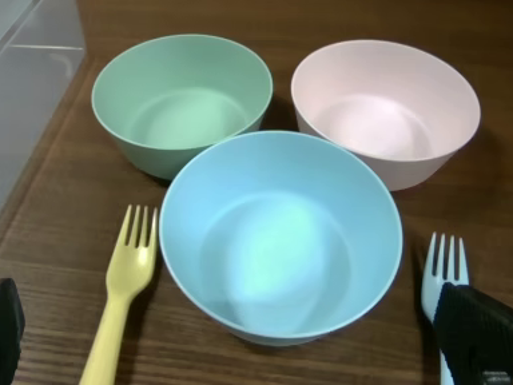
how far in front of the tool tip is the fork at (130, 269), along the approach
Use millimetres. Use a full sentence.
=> The fork at (130, 269) lies ahead of the gripper tips, along the gripper axis, by 116 mm.
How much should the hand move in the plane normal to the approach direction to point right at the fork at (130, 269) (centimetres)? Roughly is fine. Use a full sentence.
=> To line the gripper up with the fork at (130, 269) in its own frame, it should move 6 cm to the left and 9 cm down.
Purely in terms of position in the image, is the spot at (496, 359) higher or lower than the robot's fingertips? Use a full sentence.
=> The spot at (496, 359) is lower in the image.
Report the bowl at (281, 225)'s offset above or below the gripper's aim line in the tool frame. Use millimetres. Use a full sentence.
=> The up/down offset of the bowl at (281, 225) from the tool axis, in the gripper's frame, is 84 mm down.
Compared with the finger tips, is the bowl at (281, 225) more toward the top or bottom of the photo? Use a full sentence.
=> The bowl at (281, 225) is nearer the top of the photo than the finger tips.
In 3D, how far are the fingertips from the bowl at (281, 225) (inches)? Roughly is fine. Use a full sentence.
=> The gap from the gripper tips to the bowl at (281, 225) is around 7 in.
